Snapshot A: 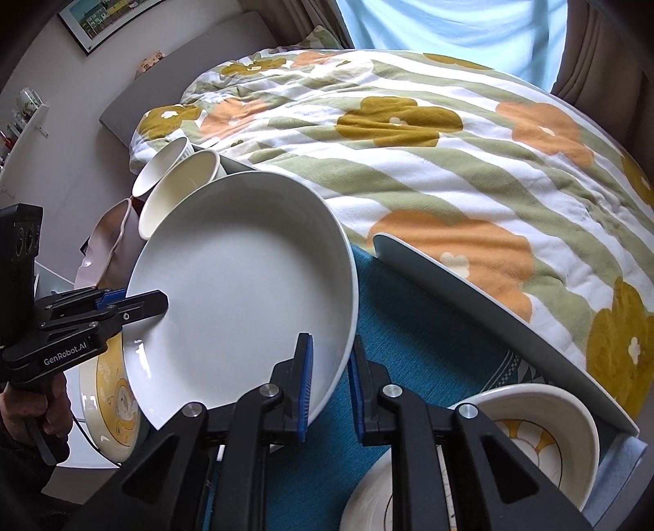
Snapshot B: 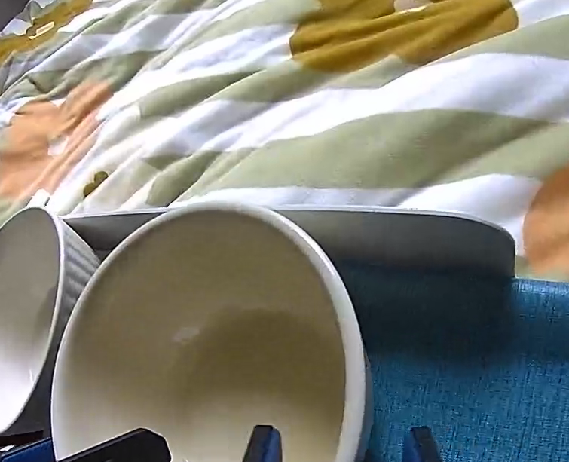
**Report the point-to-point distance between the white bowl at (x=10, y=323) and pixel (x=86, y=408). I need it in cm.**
Just about 12.1 centimeters.

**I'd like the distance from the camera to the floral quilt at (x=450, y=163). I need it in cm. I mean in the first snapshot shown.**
The floral quilt at (x=450, y=163) sits about 38.6 centimeters away.

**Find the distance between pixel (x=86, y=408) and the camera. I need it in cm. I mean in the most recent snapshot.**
14.6 centimeters.

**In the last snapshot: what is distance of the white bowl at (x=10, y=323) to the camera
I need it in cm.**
About 23.0 centimeters from the camera.

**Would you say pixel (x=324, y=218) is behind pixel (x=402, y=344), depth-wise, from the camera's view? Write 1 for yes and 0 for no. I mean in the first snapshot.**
0

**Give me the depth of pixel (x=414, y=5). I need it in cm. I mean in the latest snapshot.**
I'd say 48.7 centimeters.

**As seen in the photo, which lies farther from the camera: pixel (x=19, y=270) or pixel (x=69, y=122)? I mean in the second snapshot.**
I think pixel (x=69, y=122).

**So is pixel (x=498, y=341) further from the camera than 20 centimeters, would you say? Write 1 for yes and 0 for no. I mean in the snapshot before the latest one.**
0

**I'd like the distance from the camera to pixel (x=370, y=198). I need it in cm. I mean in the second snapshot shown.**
Maybe 38.1 centimeters.

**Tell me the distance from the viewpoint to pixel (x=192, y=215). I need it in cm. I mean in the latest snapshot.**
Roughly 14.4 centimeters from the viewpoint.

